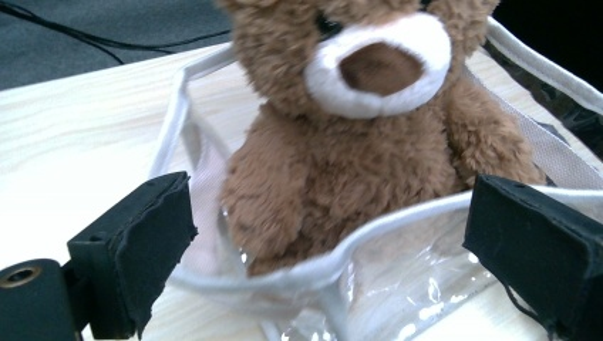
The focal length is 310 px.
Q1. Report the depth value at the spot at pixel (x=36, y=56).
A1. 1193 mm

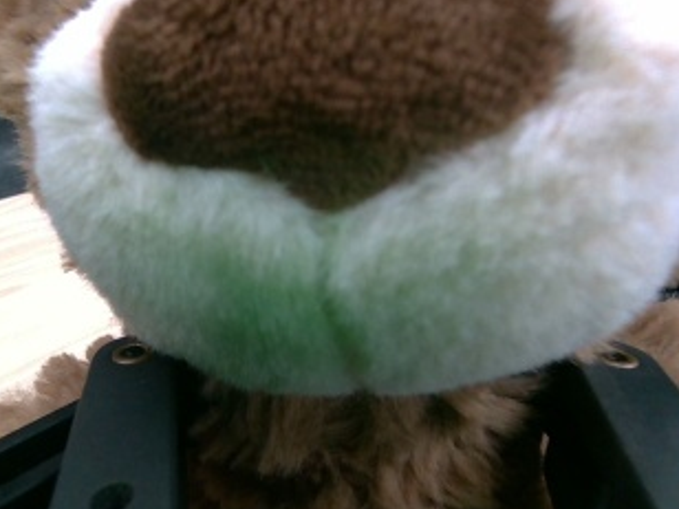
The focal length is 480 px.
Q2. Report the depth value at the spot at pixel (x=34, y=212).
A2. 399 mm

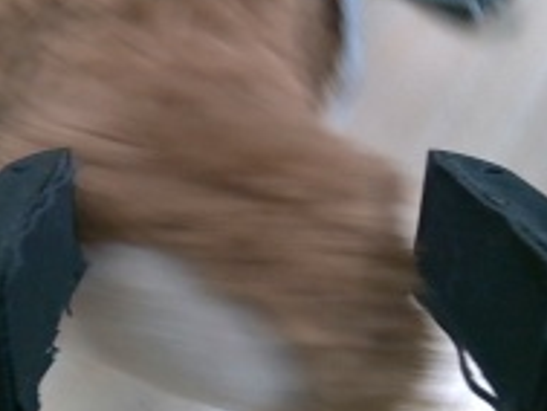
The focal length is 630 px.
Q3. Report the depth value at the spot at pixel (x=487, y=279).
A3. 85 mm

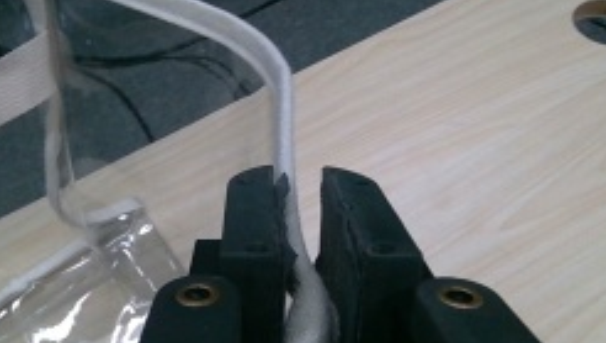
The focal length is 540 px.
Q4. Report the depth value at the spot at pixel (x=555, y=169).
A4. 331 mm

